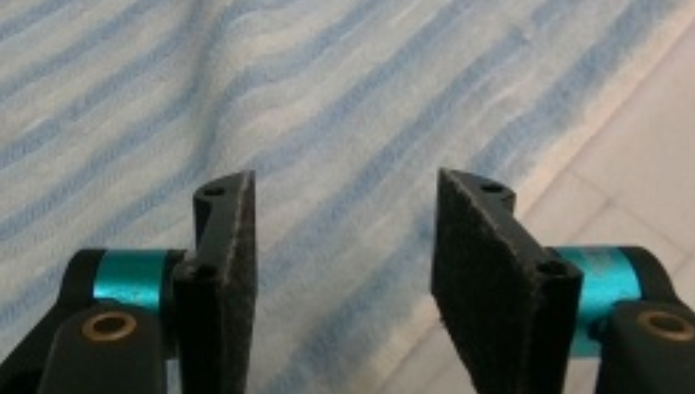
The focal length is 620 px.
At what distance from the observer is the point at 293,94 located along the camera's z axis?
0.159 meters

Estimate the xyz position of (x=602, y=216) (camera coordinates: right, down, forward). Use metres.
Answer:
(0.056, 0.004, 0.143)

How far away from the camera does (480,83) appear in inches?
6.39

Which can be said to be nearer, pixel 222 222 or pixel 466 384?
pixel 222 222

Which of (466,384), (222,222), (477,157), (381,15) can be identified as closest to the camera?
(222,222)

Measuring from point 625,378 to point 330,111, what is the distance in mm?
103

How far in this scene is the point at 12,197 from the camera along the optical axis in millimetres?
141

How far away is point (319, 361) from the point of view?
0.124m

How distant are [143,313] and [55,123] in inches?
4.02

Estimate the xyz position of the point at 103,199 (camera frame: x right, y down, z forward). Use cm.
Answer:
(-5.8, 0.1, 14.1)

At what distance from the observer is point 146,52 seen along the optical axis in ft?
0.543

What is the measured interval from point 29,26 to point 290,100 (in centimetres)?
8.2

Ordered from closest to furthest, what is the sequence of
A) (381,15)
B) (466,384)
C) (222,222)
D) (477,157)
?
(222,222), (466,384), (477,157), (381,15)

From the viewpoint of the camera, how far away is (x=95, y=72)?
161 millimetres

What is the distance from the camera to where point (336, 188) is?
145mm

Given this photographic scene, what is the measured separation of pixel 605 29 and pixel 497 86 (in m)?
0.037

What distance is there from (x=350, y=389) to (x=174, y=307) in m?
0.056

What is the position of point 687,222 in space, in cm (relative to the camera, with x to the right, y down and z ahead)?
(7.4, 0.6, 14.3)

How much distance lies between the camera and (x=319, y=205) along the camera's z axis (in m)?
0.142

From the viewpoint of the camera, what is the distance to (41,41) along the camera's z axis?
16.7cm

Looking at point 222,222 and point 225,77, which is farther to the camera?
point 225,77

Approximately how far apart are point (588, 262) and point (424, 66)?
95 mm

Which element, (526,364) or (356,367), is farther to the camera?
(356,367)
